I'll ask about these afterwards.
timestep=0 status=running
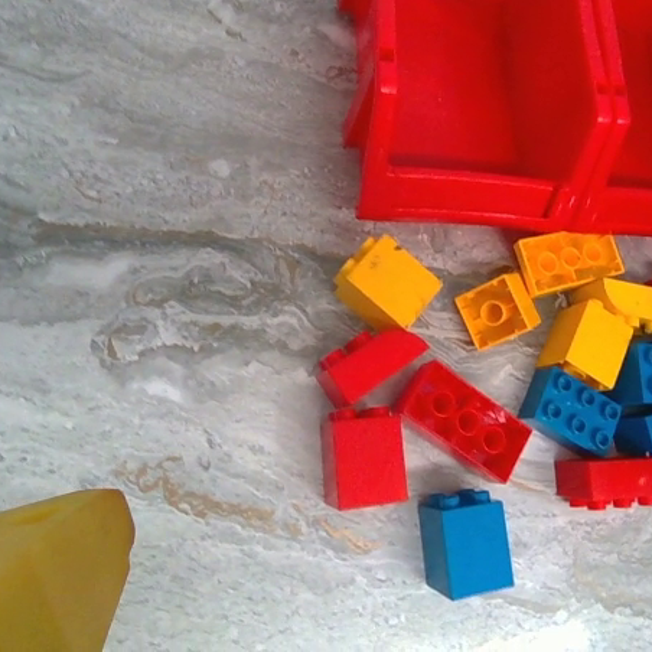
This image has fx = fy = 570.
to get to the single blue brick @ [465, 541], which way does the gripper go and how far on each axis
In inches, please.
right: 1.0 inches, down: 5.3 inches, forward: 4.6 inches
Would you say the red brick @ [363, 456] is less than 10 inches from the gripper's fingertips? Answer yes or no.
yes
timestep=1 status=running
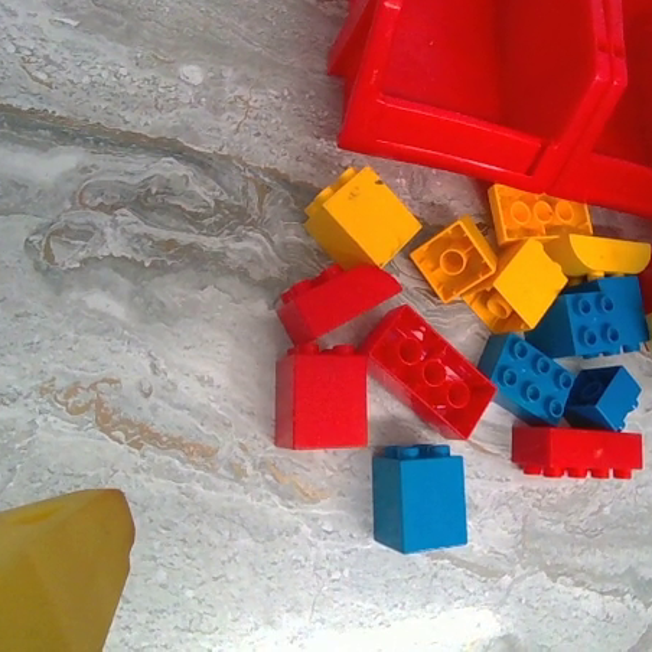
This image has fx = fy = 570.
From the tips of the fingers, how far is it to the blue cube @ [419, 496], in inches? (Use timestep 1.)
about 6.2 inches
